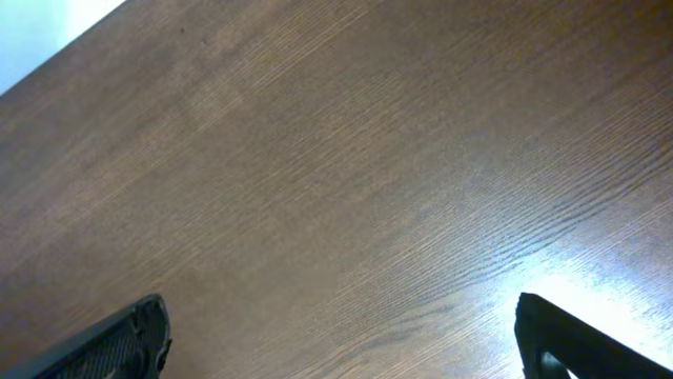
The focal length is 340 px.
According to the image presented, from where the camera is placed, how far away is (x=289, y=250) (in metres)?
0.328

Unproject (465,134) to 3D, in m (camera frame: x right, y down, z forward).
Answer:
(0.121, -0.050, 0.314)

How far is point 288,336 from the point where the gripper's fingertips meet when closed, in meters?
0.264

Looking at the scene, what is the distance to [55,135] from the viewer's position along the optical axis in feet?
1.113

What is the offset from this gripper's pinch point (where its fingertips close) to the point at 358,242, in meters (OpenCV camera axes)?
(0.023, 0.017, 0.229)

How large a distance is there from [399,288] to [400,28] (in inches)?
9.55

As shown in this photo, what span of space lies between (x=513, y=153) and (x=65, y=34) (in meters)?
0.438

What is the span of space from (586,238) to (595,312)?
6.9cm

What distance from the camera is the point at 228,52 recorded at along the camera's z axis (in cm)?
32.5

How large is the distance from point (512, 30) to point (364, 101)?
149 millimetres

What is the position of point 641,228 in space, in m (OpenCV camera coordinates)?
(0.280, 0.037, 0.306)

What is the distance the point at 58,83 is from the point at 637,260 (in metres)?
0.578

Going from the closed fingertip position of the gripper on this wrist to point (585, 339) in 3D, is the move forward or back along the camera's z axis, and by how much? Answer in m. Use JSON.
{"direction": "back", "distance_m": 0.031}

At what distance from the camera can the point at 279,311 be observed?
331mm

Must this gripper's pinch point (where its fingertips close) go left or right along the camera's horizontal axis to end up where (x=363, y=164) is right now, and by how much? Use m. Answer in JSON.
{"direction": "right", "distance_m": 0.028}

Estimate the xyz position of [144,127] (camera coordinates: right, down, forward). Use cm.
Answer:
(-18.5, -5.9, 33.3)

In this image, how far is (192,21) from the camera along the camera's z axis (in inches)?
12.85

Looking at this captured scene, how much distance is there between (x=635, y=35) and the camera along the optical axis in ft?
0.987

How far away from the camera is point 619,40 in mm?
302

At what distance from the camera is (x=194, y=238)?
0.334 metres

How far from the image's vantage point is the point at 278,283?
330 millimetres

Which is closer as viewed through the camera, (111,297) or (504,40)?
(504,40)

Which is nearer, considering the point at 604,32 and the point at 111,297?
the point at 604,32

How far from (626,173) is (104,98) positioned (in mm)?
498

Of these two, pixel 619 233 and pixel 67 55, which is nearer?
pixel 619 233
